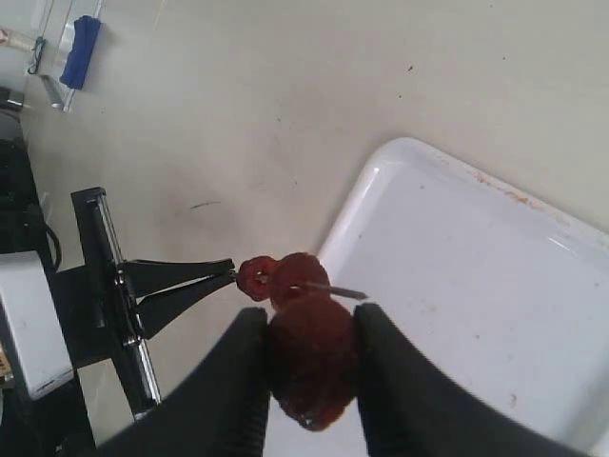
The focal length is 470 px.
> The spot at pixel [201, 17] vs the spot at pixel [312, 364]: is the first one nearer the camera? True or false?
False.
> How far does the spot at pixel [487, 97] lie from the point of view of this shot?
269 mm.
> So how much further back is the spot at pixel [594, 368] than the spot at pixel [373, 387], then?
107 mm.
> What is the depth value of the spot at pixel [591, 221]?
215 mm.
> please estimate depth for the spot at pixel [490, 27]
277 mm.
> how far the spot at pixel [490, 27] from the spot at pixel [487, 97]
44 mm.
